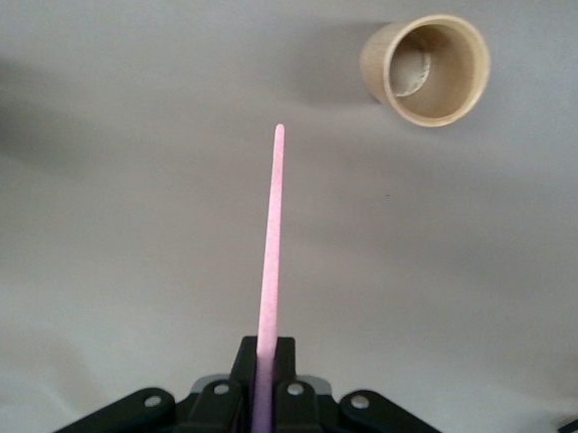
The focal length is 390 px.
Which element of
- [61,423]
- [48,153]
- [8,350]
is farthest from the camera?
[61,423]

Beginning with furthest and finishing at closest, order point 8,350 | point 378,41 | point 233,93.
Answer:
point 8,350 → point 233,93 → point 378,41

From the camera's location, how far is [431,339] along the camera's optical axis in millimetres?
560

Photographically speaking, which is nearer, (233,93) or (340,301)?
(233,93)

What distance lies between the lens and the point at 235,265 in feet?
1.696

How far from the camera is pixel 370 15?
39.3 centimetres

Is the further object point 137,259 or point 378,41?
point 137,259

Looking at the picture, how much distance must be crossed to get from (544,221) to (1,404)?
0.856m

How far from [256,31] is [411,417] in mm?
393

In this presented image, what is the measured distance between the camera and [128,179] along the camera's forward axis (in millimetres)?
471

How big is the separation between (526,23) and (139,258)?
0.524 metres

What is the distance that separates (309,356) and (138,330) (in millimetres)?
253

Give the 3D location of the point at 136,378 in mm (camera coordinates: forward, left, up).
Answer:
(603, 238, -252)

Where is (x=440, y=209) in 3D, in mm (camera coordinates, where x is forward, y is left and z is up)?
(479, -189, 9)

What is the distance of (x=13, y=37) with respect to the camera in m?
0.409

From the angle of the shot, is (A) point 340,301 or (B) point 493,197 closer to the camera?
(B) point 493,197

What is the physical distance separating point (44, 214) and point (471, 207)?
1.755 feet

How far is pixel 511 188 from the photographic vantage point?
1.527 ft

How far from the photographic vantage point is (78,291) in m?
0.539

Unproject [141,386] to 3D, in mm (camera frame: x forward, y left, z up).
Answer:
(610, 232, -267)

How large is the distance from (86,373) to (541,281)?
678mm

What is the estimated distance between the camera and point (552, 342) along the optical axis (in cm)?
55.9

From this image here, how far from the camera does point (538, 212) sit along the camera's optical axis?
47.7cm
